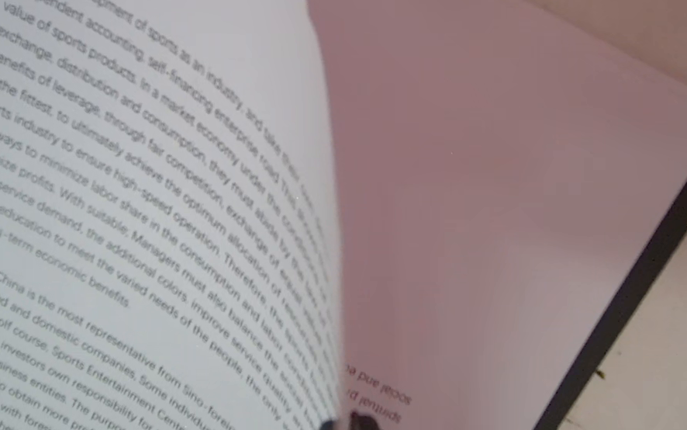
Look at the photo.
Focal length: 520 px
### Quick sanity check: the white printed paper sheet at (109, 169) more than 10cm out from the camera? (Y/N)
Y

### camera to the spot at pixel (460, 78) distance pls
13.1cm

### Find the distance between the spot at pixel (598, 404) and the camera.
15.4cm

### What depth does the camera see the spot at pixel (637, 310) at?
14.5cm

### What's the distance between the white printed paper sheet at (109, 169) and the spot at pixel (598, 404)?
15.1cm

